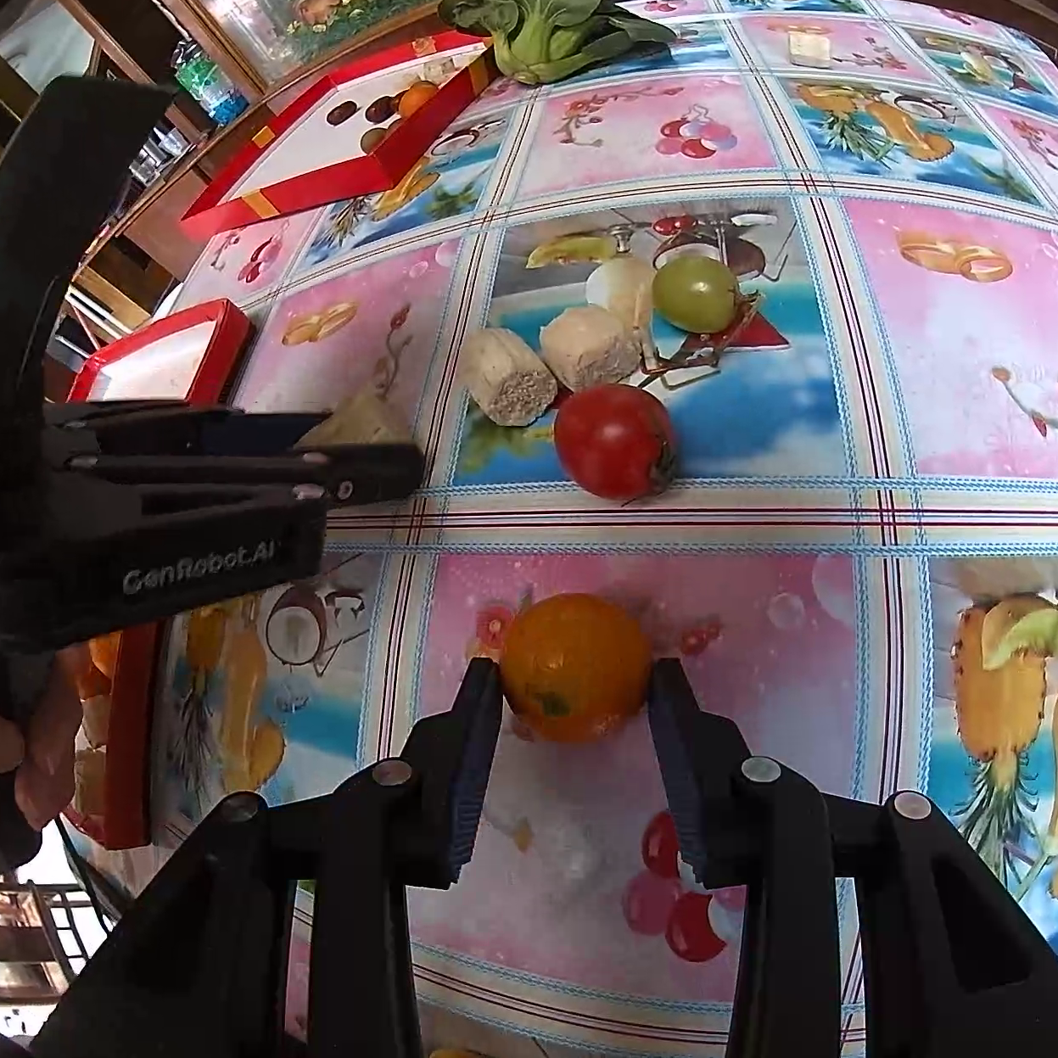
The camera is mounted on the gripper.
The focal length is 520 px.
Does the red tomato @ (611, 431) measure less than 1.5cm from side to side? Reply YES or NO.
=> NO
Am I right that the orange @ (573, 657) is wider than 2cm? Reply YES or NO.
=> YES
Report the point-to-point distance between the green fruit @ (696, 289) and the orange @ (573, 657). Roughly is fine. Tell me briefly.
=> Best guess: 11cm.
